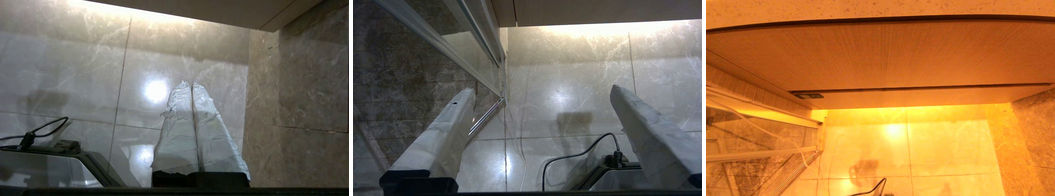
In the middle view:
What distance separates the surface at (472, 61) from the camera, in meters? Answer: I'd estimate 0.382 m.
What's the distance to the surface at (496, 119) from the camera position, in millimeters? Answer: I'd estimate 811 mm.
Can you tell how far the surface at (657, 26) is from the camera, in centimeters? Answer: The surface at (657, 26) sits about 85.9 cm away.
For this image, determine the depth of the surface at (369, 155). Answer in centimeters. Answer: Roughly 79.0 cm from the viewpoint.
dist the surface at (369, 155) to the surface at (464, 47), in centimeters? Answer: My estimate is 81.1 cm.
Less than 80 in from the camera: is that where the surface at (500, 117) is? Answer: Yes.
